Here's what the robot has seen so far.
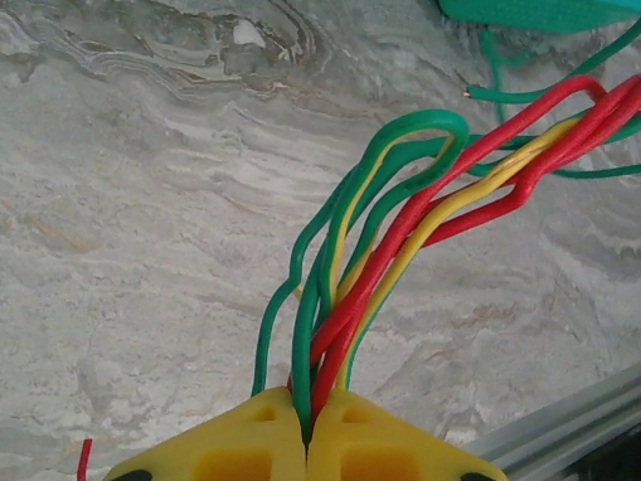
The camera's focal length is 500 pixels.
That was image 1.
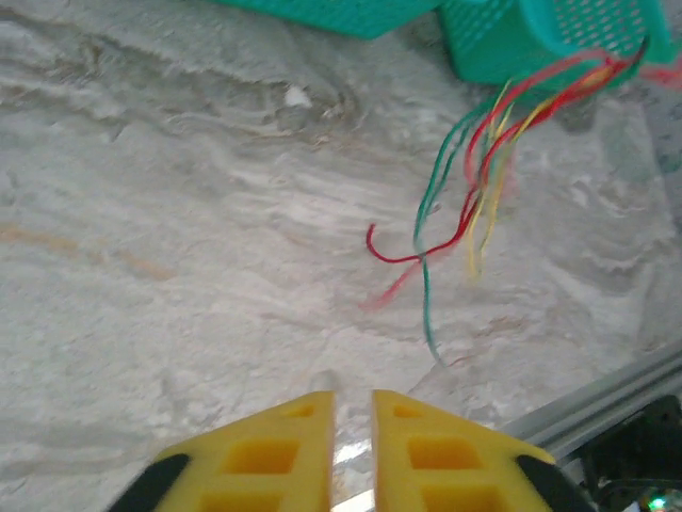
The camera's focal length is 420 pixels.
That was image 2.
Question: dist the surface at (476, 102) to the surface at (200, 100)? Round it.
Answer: 28 cm.

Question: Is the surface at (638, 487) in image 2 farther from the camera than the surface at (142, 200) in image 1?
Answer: Yes.

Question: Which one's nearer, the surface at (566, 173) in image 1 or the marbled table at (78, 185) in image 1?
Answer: The marbled table at (78, 185) in image 1.

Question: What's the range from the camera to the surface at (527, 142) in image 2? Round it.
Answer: 46 cm.

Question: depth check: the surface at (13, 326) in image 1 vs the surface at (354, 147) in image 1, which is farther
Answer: The surface at (354, 147) in image 1.

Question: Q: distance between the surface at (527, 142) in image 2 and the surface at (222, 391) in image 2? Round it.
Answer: 40 cm.

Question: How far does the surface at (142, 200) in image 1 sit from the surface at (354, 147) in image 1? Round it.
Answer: 15 cm.

